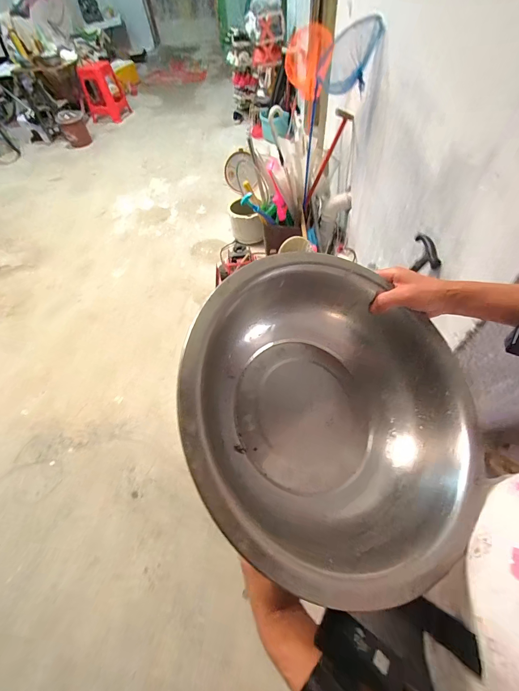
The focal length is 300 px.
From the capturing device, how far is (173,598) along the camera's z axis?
1.009 metres

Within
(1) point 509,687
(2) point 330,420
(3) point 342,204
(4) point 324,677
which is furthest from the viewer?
(3) point 342,204

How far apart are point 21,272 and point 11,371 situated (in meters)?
0.783

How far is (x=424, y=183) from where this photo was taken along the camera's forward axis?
0.776 metres

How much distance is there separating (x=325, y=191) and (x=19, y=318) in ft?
6.249

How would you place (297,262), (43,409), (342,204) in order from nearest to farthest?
(297,262) → (43,409) → (342,204)

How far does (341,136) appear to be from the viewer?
4.618ft

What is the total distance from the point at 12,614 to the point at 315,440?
1282mm

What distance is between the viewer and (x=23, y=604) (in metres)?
0.974

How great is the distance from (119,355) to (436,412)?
5.001 ft

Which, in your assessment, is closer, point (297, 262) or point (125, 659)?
point (297, 262)

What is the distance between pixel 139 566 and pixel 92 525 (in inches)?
9.24

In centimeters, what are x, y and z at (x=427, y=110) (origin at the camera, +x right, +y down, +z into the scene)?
(40.2, -56.1, 70.4)

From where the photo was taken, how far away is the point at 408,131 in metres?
0.844

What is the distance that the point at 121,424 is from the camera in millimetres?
1332

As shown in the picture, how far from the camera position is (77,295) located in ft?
5.820

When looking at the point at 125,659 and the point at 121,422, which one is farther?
the point at 121,422

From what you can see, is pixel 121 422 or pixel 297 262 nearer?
pixel 297 262

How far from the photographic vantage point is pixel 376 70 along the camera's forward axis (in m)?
1.085

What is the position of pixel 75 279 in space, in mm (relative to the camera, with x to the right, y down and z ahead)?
(-1151, -416, 1851)

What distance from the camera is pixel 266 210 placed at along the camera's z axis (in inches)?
59.89

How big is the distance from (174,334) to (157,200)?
57.89 inches

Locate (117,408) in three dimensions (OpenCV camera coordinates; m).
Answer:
(-0.666, 0.295, 1.385)
